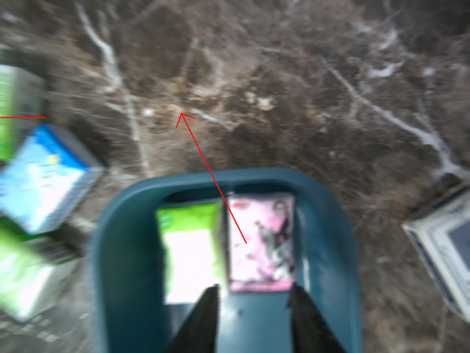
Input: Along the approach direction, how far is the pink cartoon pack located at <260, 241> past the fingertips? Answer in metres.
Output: about 0.053m
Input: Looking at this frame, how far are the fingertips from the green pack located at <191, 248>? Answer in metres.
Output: about 0.073m
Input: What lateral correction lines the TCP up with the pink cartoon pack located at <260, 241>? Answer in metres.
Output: 0.006m right
